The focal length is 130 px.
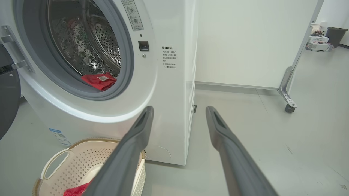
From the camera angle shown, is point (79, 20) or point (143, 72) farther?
point (79, 20)

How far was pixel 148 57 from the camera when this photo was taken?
28.6 centimetres

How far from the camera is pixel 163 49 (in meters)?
0.255

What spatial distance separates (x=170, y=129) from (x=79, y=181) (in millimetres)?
379

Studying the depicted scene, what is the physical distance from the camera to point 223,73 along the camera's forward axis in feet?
2.775

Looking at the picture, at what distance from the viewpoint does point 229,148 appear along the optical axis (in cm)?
6.9

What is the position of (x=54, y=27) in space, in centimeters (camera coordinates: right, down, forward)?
(-36.5, -21.4, 39.4)

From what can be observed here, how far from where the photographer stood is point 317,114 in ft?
2.315

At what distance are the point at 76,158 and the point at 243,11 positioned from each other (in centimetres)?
92.2

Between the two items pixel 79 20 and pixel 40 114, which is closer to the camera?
pixel 40 114

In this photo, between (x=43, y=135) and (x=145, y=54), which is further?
(x=43, y=135)

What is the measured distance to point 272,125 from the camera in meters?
0.661

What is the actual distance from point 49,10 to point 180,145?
529 millimetres

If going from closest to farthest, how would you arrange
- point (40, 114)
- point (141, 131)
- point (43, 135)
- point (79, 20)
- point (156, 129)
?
point (141, 131) < point (156, 129) < point (40, 114) < point (79, 20) < point (43, 135)

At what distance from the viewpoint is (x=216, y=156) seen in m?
0.530

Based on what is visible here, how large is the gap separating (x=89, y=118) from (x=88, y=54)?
0.319m

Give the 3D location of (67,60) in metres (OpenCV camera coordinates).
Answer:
(-0.352, -0.123, 0.434)

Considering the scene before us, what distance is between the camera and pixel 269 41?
0.679 metres

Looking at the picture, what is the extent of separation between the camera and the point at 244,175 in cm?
5.6

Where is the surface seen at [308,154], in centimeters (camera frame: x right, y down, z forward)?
(54.7, 23.4, 52.1)

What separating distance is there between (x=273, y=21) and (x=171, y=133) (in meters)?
0.711

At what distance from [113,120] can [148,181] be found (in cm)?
24.6

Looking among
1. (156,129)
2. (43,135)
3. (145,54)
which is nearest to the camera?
(145,54)
